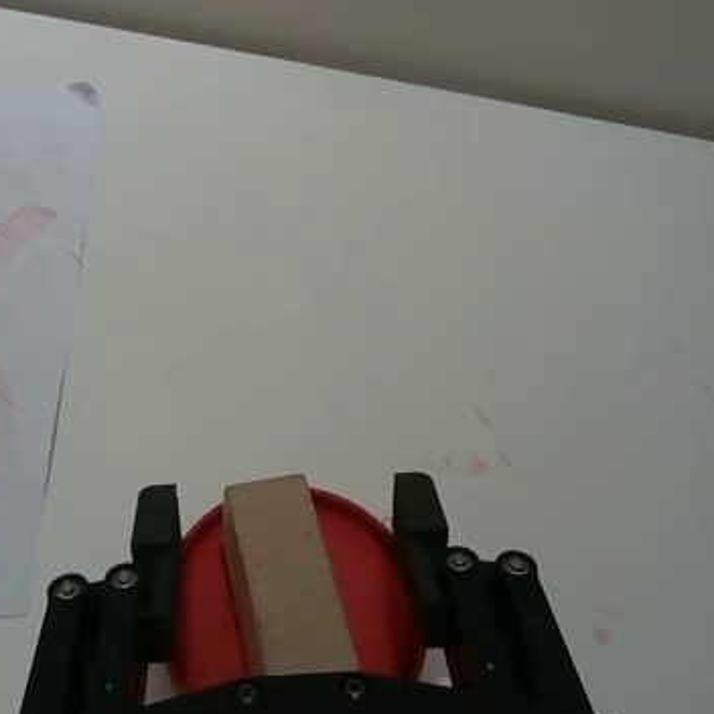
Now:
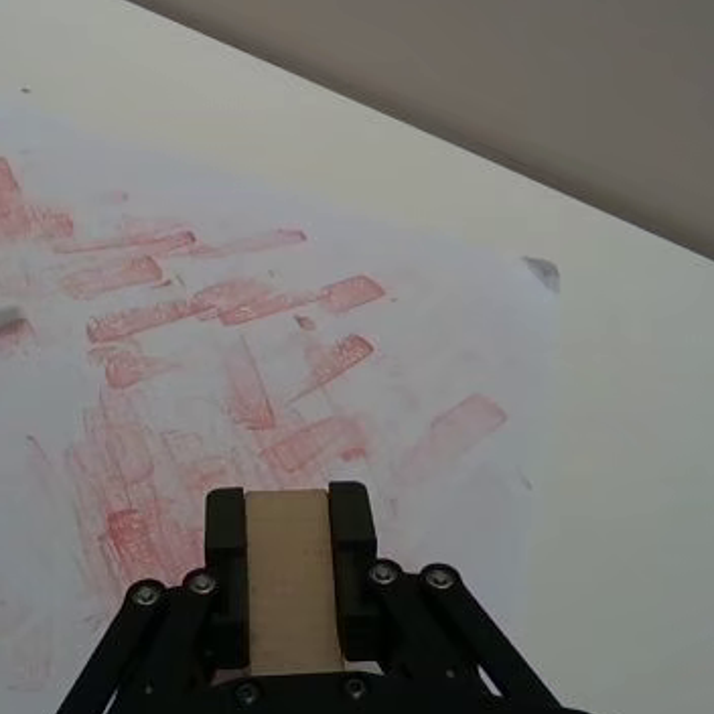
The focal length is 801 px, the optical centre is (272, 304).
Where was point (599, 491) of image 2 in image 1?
[141, 248]
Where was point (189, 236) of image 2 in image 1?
out of view
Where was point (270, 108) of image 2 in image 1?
out of view
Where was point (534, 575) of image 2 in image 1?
[87, 323]
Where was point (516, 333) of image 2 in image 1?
[64, 148]
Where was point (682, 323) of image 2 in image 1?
[212, 105]
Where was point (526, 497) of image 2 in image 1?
[78, 269]
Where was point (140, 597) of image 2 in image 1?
on the gripper
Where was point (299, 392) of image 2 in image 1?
out of view
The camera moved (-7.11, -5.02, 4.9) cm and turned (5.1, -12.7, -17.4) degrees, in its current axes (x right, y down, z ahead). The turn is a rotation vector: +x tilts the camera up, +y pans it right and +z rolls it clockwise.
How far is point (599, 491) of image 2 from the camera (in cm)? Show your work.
In image 1: (141, 248)
Lens distortion: small
Corrected for the turn = (141, 248) rotated by (-5.1, 12.7, 17.4) degrees = (329, 309)
Disparity in x = 329 − 599 = -270 px
Pixels from centre = 329 − 272 = 57 px
Depth = (focal length × move right − pixels from centre × move ahead) ÷ disparity = (801 × (-7.11) − 57 × 4.9) ÷ (-270) = (-5695.11 − 279.3) ÷ (-270) = -5974.41 ÷ (-270) = 22.1 cm
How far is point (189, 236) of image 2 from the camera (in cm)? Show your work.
In image 1: out of view, so can't triangulate
Depth by eye ≈ 26.0 cm
